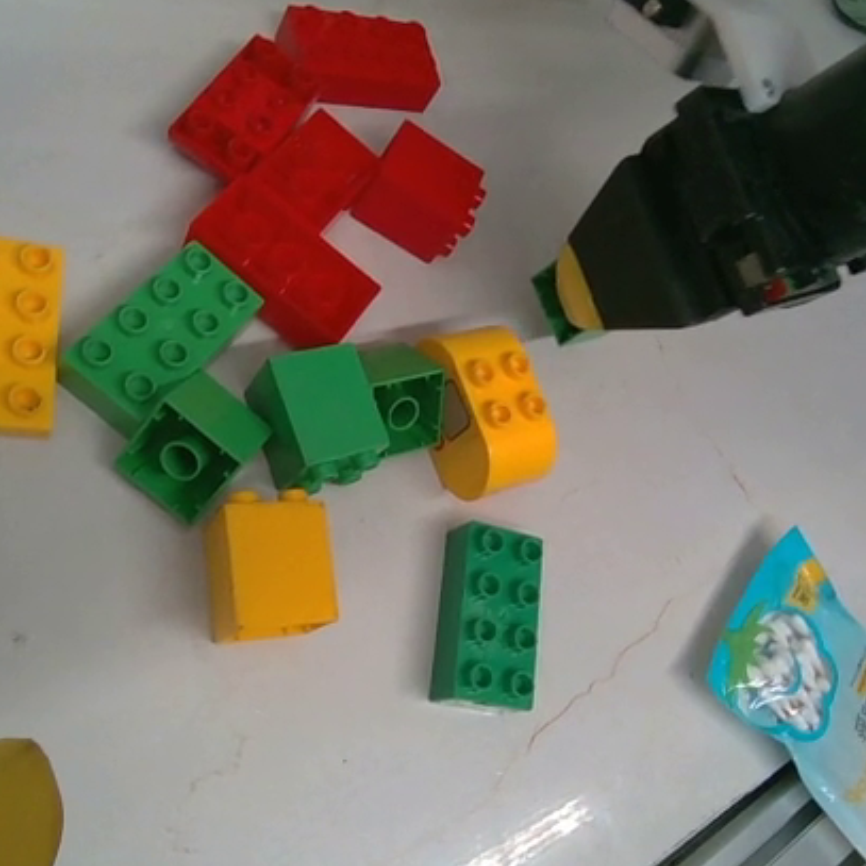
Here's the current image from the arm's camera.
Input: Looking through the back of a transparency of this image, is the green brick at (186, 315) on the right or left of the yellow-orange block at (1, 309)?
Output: left
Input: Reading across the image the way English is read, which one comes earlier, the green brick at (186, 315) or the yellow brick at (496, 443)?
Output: the green brick
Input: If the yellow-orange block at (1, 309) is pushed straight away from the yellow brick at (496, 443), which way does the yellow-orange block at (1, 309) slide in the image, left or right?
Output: left
